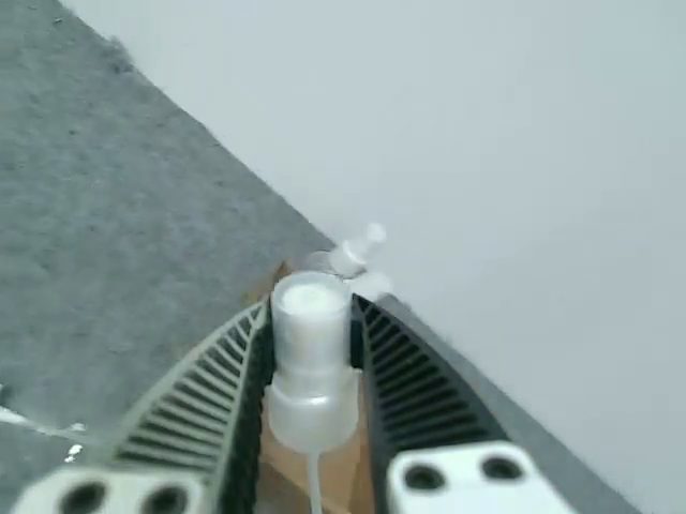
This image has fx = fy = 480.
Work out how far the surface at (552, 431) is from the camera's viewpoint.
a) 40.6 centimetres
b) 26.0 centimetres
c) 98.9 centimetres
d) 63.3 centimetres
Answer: d
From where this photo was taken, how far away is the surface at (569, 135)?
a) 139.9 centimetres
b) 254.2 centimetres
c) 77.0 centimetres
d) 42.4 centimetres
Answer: d
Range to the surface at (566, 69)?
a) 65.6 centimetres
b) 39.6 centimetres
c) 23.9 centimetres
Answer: b
